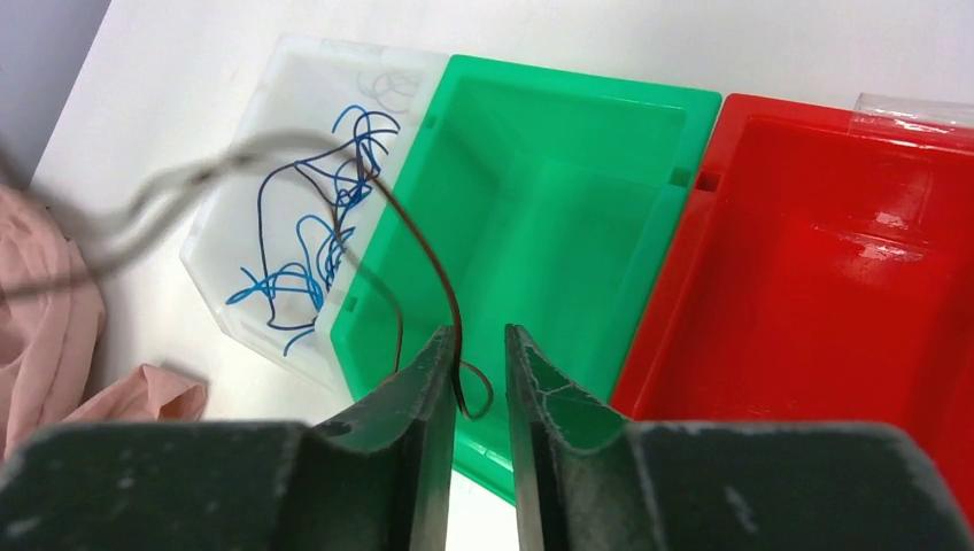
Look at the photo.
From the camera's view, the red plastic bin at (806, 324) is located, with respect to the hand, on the right.
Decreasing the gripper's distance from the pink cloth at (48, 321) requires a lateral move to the left.
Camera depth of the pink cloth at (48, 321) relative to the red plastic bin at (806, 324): farther.
